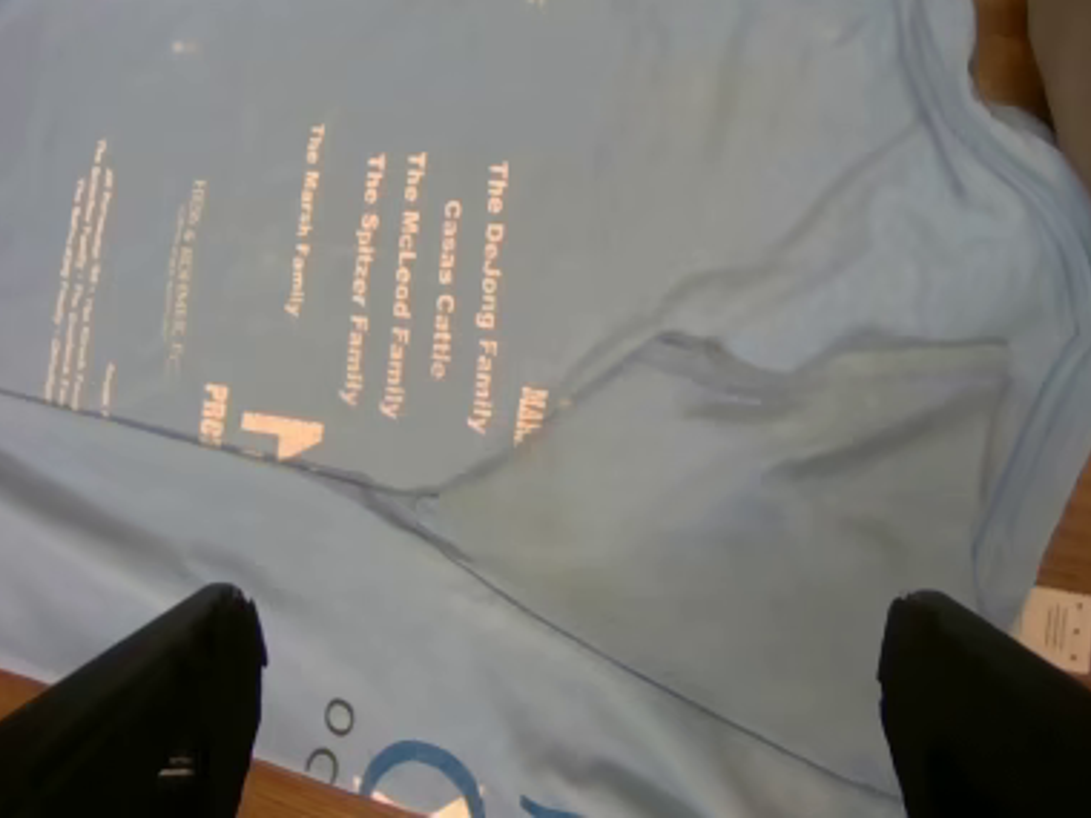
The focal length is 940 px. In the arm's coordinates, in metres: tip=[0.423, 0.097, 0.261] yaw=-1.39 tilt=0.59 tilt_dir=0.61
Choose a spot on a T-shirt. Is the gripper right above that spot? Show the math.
T-shirt: pixel (472, 276)
Where the gripper would land: (760, 460)
Gap right in the image ≈ -0.119 m
Gap up in the image ≈ 0.074 m
Image right, in the arm's axes = (cos(yaw), sin(yaw)) = (cos(-1.39), sin(-1.39)) = (0.180, -0.984)
Image up, in the arm's axes = (-sin(yaw), cos(yaw)) = (0.984, 0.180)
Move = gap right × image right + gap up × image up = -0.119 × (0.180, -0.984) + 0.074 × (0.984, 0.180) = (0.051, 0.130) m
New position = tip + move = (0.423, 0.097) + (0.051, 0.130) = (0.474, 0.227) m
Distance to move = √(0.051² + 0.130²) = 0.140 m
Lined up (within 0.02 m)? 0.140 ≥ 0.02, so no
